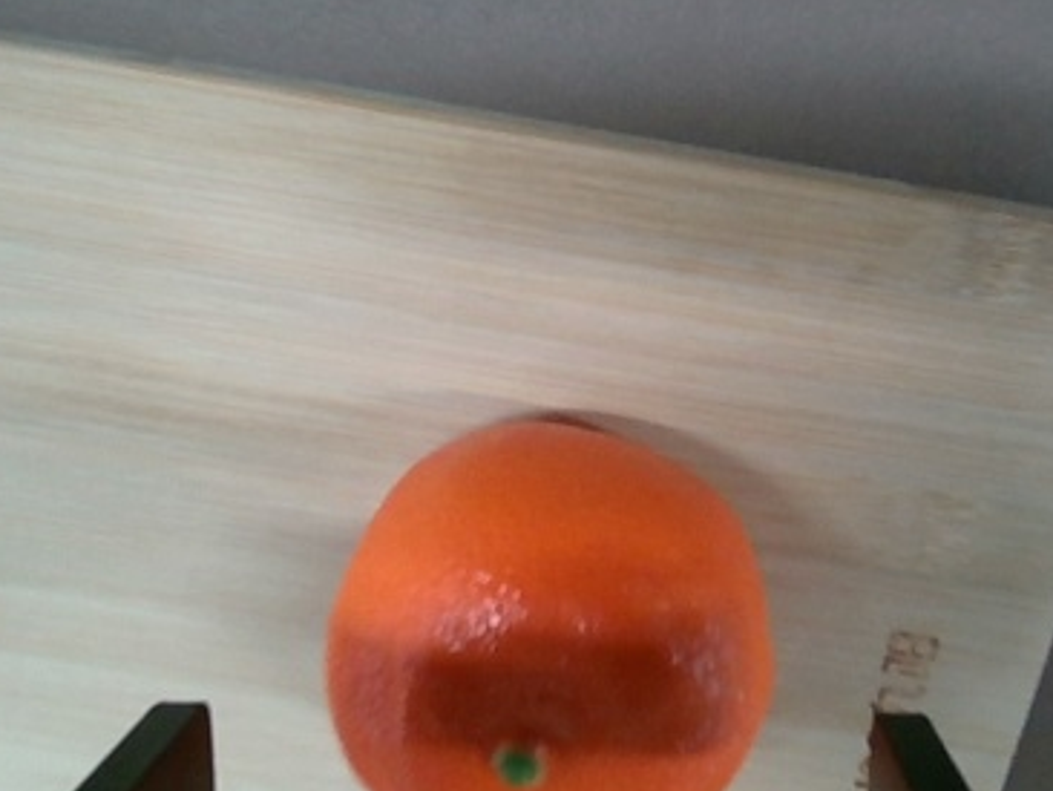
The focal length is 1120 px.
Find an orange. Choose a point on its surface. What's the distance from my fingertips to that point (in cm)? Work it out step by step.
Where the fingertips would meet: at (543, 773), depth ≈ 16.4 cm
Orange: at (550, 625), depth ≈ 16.8 cm
Ahead = object depth - fingertip depth = 16.8 - 16.4 = 0.4 cm
Right of the fingertips ≈ 0.1 cm
Down from the fingertips ≈ -2.1 cm
Distance = √(ahead² + right² + down²) = √(0.4² + 0.1² + (-2.1)²) = 2.1 cm
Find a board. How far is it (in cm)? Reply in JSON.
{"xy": [116, 332], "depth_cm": 21.0}
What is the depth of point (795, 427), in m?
0.210
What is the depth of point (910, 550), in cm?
21.7
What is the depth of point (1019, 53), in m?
0.199
